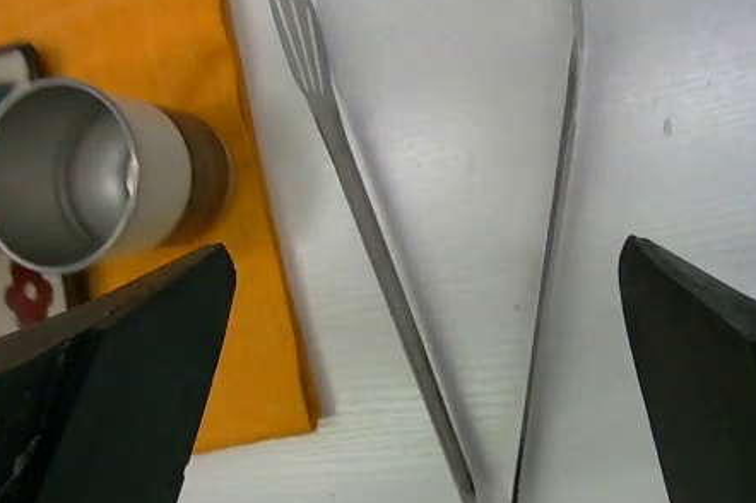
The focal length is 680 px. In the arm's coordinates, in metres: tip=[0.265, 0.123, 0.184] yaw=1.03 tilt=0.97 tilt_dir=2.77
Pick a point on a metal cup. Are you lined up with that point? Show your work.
Metal cup: pixel (89, 175)
Spot straight below the gripper: (523, 242)
Offset right in the image ≈ -0.193 m
Offset up in the image ≈ 0.032 m
Image right, in the arm's axes = (cos(yaw), sin(yaw)) = (cos(1.03), sin(1.03)) = (0.515, 0.857)
Image up, in the arm's axes = (-sin(yaw), cos(yaw)) = (-0.857, 0.515)
Move = offset right × image right + offset up × image up = -0.193 × (0.515, 0.857) + 0.032 × (-0.857, 0.515) = (-0.127, -0.149) m
Target = tip + move = (0.265, 0.123) + (-0.127, -0.149) = (0.138, -0.026) m
Distance to move = √((-0.127)² + (-0.149)²) = 0.196 m
Lined up (within 0.02 m)? 0.196 ≥ 0.02, so no
